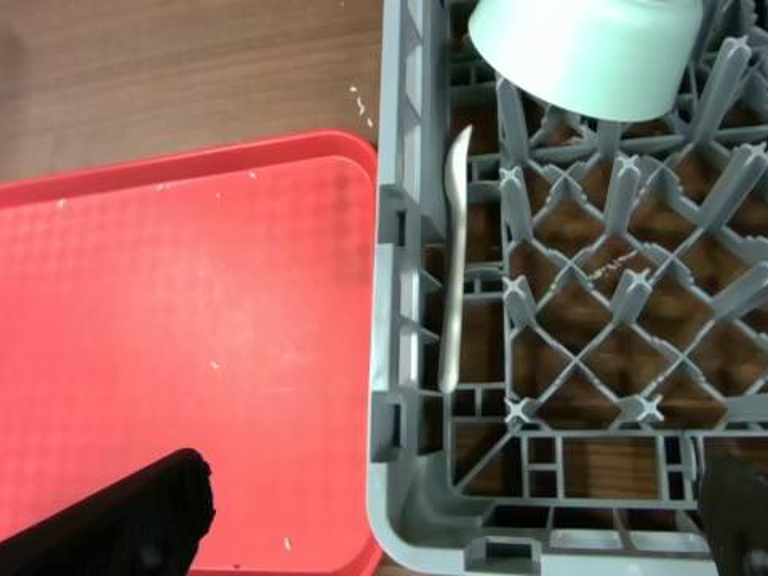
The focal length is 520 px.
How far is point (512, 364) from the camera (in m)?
0.30
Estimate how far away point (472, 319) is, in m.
0.31
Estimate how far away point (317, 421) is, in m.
0.32
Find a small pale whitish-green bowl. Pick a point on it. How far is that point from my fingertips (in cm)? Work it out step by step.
Where the fingertips would meet: at (453, 477), depth ≈ 9.5 cm
Small pale whitish-green bowl: at (592, 53), depth ≈ 22.8 cm
Ahead = object depth − fingertip depth = 22.8 − 9.5 = 13.3 cm
Right of the fingertips ≈ 6.1 cm
Down from the fingertips ≈ -13.8 cm
Distance = √(ahead² + right² + down²) = √(13.3² + 6.1² + (-13.8)²) = 20.1 cm
